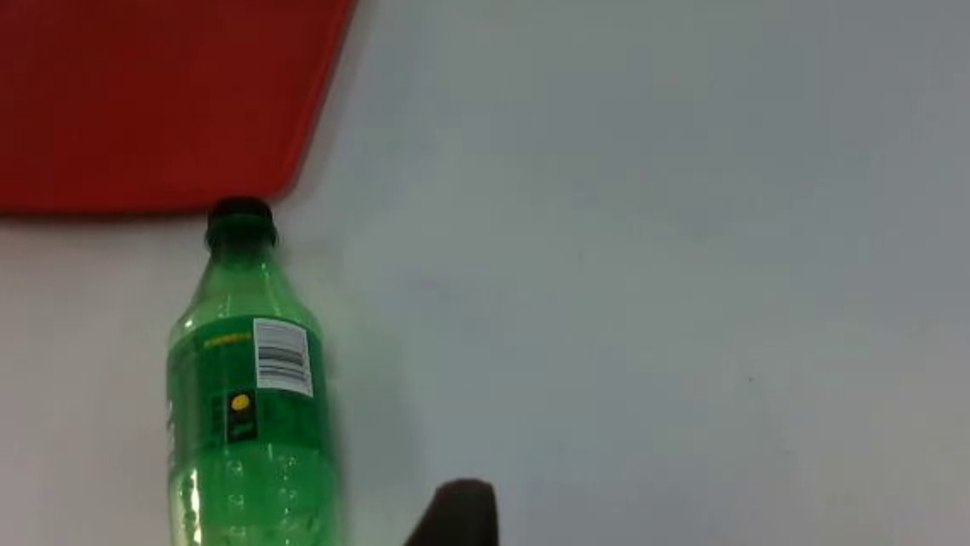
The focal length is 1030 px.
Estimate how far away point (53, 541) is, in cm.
41.1
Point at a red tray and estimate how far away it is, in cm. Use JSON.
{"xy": [172, 36], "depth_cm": 60.3}
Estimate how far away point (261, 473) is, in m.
0.368
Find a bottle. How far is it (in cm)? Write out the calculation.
Pixel: (251, 444)
Endpoints: (168, 424), (327, 419)
Size in pixels = sqrt((327 - 168)^2 + (424 - 419)^2) = 159 px
Physical size: about 5.7 cm
Distance = focal length * physical size / size in pixels = 1030 * 5.7 / 159 = 36.9 cm
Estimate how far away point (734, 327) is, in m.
0.472
